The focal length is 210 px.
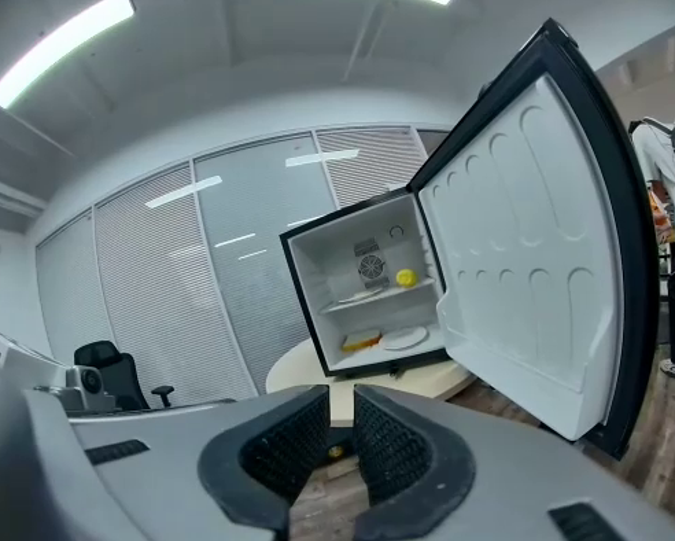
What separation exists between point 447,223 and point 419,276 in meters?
0.33

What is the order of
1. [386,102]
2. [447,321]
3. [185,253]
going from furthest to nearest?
[386,102] → [185,253] → [447,321]

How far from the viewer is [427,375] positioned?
1.508 feet

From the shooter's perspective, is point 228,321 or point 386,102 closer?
point 228,321

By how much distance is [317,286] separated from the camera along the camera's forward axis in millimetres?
666

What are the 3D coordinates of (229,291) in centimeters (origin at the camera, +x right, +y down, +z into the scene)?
(-81.6, 15.3, 146.4)

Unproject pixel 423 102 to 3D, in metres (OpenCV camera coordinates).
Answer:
(1.005, -2.022, 2.018)

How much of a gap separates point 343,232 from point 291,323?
106.5 cm

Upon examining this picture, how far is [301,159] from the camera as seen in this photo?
66.08 inches

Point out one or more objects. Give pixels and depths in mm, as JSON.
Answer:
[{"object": "fridge", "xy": [312, 276], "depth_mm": 644}]

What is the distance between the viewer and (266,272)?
1532 millimetres

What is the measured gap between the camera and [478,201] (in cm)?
27.3

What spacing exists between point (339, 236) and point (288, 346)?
112.2cm

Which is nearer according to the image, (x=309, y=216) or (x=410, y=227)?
(x=410, y=227)

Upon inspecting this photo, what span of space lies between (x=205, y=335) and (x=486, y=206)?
1.78 meters

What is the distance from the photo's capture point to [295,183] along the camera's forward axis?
164.7 cm

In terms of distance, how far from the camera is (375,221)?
65.8cm

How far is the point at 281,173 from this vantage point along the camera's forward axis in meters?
1.63
